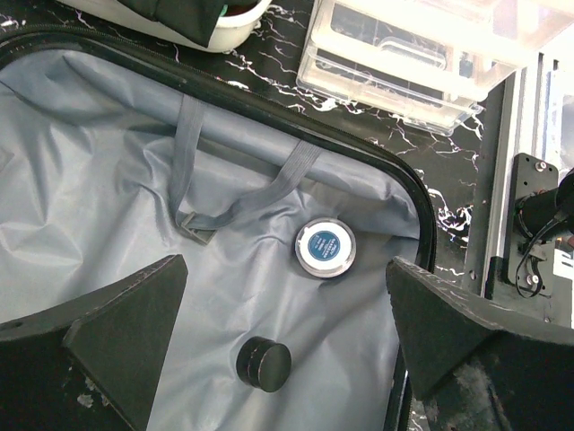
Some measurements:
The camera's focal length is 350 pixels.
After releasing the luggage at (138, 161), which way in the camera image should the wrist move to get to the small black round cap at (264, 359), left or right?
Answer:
right
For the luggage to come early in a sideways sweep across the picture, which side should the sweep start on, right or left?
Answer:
left
